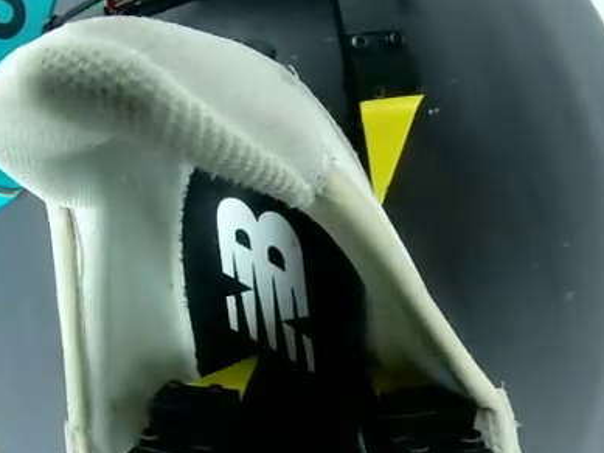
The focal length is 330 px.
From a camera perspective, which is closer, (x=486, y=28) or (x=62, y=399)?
(x=486, y=28)

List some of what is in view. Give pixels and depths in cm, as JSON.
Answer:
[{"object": "black logo-printed insole", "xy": [269, 284], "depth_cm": 10.8}]

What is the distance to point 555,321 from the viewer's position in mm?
120

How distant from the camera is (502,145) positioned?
4.90 inches

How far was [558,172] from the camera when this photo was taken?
4.72 inches

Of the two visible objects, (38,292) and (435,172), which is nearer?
(435,172)

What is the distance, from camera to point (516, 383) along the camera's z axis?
0.402 feet

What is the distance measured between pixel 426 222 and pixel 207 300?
9.2 centimetres

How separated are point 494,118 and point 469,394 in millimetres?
117

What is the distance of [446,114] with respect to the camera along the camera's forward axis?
128 mm

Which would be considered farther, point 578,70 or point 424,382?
point 578,70

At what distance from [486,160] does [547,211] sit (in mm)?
40

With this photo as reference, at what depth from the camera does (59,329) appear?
0.160 m

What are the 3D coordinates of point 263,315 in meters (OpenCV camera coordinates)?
(-0.013, 0.030, 0.109)

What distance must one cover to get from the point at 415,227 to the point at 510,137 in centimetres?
6.3

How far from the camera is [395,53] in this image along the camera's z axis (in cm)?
8.7

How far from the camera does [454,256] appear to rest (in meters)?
0.128

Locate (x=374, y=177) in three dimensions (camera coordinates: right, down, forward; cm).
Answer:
(2.3, -1.5, 10.1)
